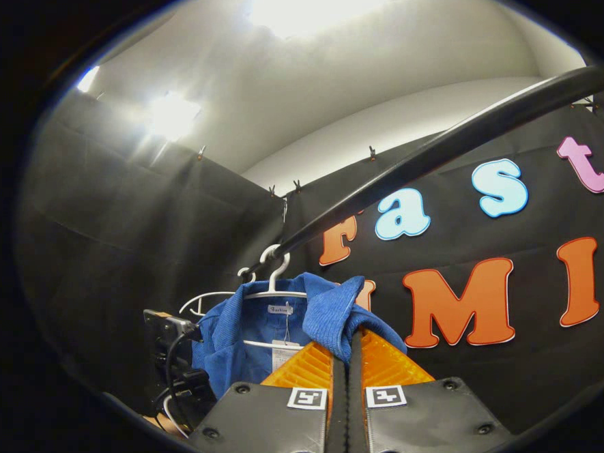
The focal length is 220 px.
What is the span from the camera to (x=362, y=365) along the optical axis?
0.084 meters

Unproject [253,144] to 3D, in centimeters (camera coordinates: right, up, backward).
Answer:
(-70.5, 125.5, -276.1)

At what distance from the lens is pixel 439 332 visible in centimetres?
48.0

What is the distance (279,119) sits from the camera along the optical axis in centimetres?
236.2

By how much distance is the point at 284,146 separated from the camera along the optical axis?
2.814 m

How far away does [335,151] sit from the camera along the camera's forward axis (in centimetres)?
202.0

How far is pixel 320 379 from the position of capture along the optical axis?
3.01 inches

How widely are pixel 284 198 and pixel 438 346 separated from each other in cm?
123.4

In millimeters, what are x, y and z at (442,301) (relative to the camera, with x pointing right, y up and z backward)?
(411, -257, -515)

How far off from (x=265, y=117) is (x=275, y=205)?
1.724 m

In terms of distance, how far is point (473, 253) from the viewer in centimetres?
48.9

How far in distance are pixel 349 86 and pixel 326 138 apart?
0.743 meters

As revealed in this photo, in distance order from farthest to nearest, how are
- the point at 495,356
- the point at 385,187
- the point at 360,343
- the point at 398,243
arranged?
the point at 398,243
the point at 495,356
the point at 385,187
the point at 360,343

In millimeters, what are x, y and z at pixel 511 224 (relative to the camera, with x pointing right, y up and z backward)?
(596, 14, -410)

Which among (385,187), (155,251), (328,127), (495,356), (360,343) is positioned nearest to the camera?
(360,343)

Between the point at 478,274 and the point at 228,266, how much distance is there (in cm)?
106.9

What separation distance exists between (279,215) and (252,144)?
195.8 centimetres

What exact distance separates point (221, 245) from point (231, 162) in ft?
7.833

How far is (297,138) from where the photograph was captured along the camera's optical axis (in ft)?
8.718

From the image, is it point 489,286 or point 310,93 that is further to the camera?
point 310,93

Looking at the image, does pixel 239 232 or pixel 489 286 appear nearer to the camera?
pixel 489 286

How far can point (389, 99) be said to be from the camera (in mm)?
1939

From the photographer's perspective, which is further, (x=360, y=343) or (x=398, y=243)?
(x=398, y=243)
